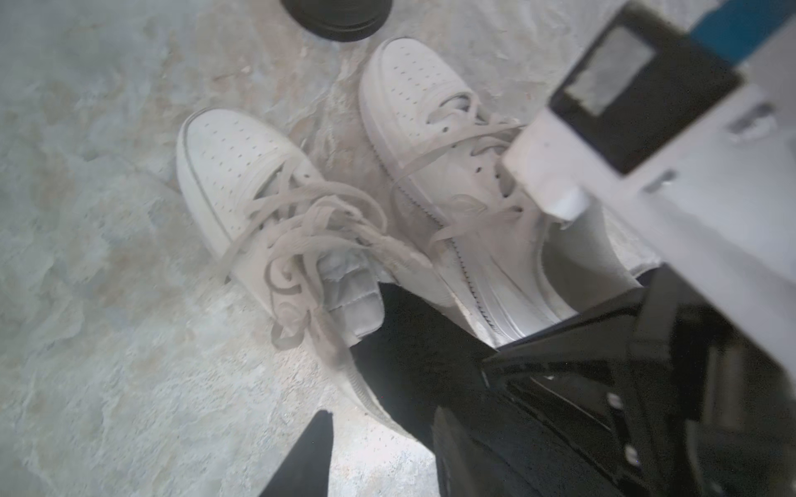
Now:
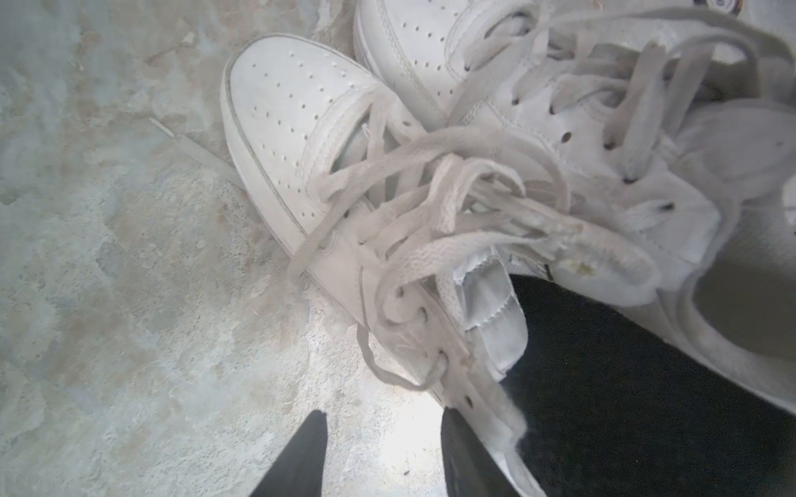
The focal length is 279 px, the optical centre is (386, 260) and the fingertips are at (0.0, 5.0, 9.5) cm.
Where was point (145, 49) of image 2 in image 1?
[213, 71]
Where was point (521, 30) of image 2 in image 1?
[464, 106]
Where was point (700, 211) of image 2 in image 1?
[533, 212]
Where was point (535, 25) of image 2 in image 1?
[470, 105]
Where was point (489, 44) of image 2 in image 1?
[441, 110]
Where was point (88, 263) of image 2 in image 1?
[141, 214]
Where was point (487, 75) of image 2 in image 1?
[438, 129]
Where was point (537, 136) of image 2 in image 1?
[464, 167]
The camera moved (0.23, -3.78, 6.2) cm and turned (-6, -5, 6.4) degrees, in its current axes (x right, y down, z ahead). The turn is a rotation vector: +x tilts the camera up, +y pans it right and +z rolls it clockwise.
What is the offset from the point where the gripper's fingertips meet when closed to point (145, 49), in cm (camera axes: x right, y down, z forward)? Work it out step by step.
Match in image 1: (213, 71)
Lens distortion: small
Corrected for the turn = (213, 71) rotated by (6, 5, -6.4) degrees = (212, 57)
Disparity in x = 212 - 145 = 67 px
Pixels from centre = 212 - 386 = -174 px
Depth = (focal length * move right - pixels from centre * move ahead) / disparity = (279 * 0.23 - (-174) * 6.2) / 67 = (64.17 - (-1078.8)) / 67 = 1142.97 / 67 = 17.1 cm
Right of the camera ≈ -14.8 cm
Down from the camera ≈ -12.2 cm
From the fingertips = (right, down, depth) - fingertips = (-14.8, -12.2, 17.1) - (0.0, 5.0, 9.5) = (-14.8, -17.2, 7.6) cm
Would the fingertips close on that exact spot? no
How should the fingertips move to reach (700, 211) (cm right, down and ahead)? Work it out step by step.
Match in image 1: (533, 212)
Lens distortion: small
Corrected for the turn = (533, 212) rotated by (6, 5, -6.4) degrees = (562, 159)
Disparity in x = 562 - 700 = -138 px
Pixels from centre = 562 - 386 = 176 px
Depth = (focal length * move right - pixels from centre * move ahead) / disparity = (279 * 0.23 - 176 * 6.2) / (-138) = (64.17 - 1091.2) / (-138) = -1027.03 / (-138) = 7.4 cm
Right of the camera = (x - centre x) * depth / focal length = (700 - 386) * 7.4 / 279 = 8.3 cm
Down from the camera = (y - centre y) * depth / focal length = (211 - 260) * 7.4 / 279 = -1.3 cm
From the fingertips = (right, down, depth) - fingertips = (8.3, -1.3, 7.4) - (0.0, 5.0, 9.5) = (8.3, -6.3, -2.1) cm
Would the fingertips close on that exact spot? no
